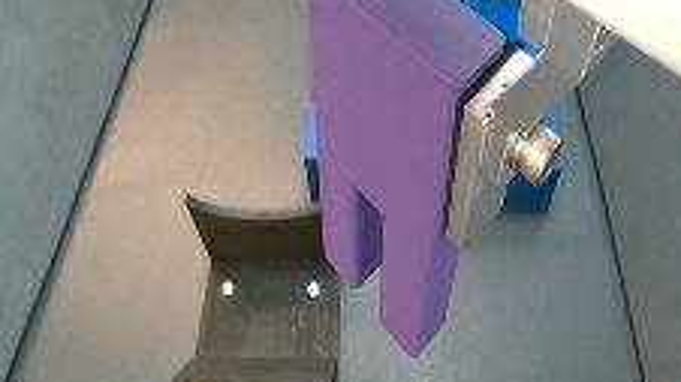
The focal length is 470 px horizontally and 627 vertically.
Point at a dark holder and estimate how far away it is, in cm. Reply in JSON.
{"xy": [272, 305], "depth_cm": 40.6}
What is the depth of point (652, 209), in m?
0.406
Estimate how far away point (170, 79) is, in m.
0.538
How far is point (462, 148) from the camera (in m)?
0.112
